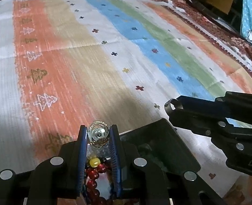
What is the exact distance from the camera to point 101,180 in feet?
0.666

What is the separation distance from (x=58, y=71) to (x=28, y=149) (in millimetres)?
173

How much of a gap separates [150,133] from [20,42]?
1.199ft

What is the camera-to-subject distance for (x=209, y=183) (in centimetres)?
24.4

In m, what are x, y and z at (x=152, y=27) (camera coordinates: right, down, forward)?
(0.109, -0.279, 0.578)

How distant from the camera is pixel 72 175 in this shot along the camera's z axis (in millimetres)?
70

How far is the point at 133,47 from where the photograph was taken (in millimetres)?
436

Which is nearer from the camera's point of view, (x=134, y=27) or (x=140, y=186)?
(x=140, y=186)

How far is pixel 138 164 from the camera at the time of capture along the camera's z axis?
7.8 cm

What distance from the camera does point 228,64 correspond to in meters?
0.610

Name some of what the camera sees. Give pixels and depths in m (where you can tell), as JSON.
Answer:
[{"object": "open dark jewelry box", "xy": [159, 150], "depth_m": 0.240}, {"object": "gold ornate ring", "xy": [98, 134]}, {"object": "striped bedspread", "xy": [68, 63], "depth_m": 0.328}]

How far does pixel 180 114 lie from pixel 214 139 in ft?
0.128

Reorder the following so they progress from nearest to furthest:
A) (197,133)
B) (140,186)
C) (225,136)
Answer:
(140,186) → (225,136) → (197,133)

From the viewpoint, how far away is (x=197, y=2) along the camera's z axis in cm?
107.4

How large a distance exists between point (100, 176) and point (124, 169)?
0.148 m

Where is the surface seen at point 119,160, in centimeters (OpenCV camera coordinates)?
(-0.3, 3.0, 8.1)

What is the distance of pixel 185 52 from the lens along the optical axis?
1.743 feet

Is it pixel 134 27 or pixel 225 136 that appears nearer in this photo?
pixel 225 136
